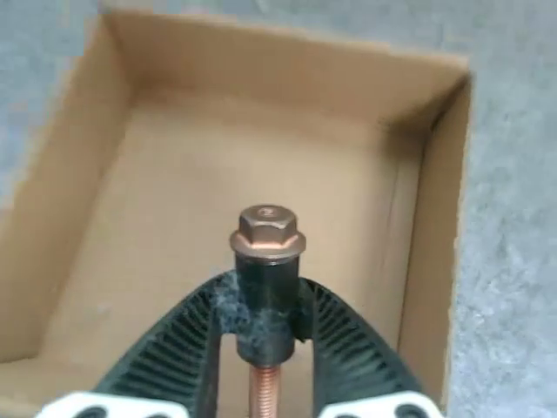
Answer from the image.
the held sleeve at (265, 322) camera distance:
0.105m
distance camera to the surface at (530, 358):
0.170m
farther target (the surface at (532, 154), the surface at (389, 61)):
the surface at (532, 154)
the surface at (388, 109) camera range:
0.190m
